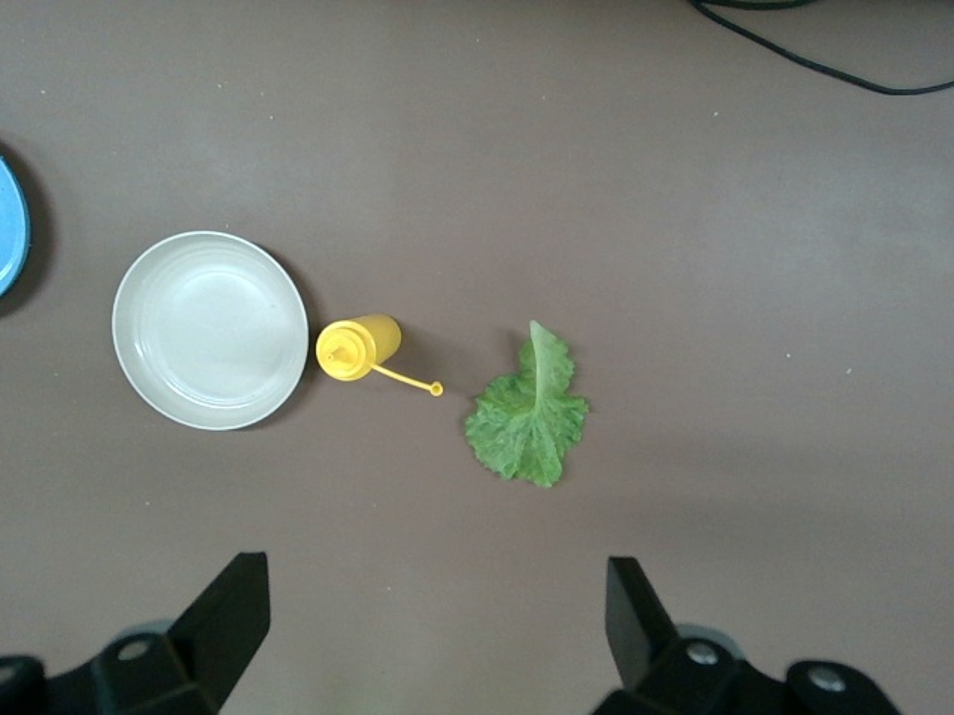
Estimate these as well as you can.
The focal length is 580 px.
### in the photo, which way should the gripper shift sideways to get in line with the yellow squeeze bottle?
left

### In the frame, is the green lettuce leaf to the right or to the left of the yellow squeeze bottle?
right

